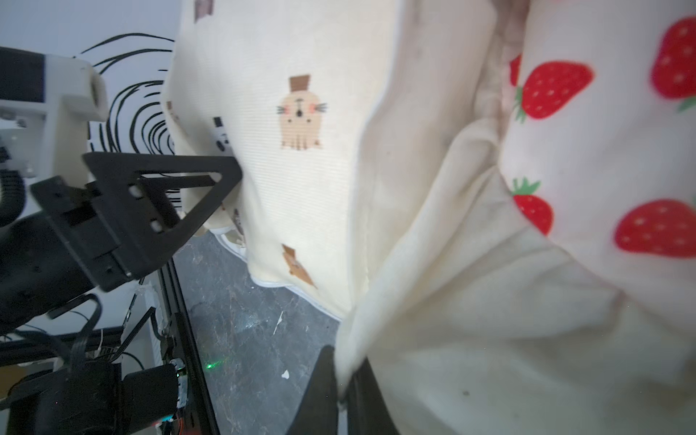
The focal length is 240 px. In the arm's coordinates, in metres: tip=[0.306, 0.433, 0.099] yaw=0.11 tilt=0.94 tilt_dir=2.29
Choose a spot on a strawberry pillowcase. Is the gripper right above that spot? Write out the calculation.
Strawberry pillowcase: pixel (598, 165)
Going straight down, the gripper lands at: (424, 327)
Gap right in the image ≈ 0.084 m
Gap up in the image ≈ 0.058 m
Image right, in the arm's axes = (cos(yaw), sin(yaw)) = (cos(0.11), sin(0.11)) = (0.994, 0.110)
Image up, in the arm's axes = (-sin(yaw), cos(yaw)) = (-0.110, 0.994)
Move = gap right · image right + gap up · image up = 0.084 · (0.994, 0.110) + 0.058 · (-0.110, 0.994) = (0.077, 0.067) m
Goal = tip + move = (0.306, 0.433) + (0.077, 0.067) = (0.383, 0.500) m
Length of the move = √(0.077² + 0.067²) = 0.102 m
Lined up (within 0.02 m)? 0.102 ≥ 0.02, so no
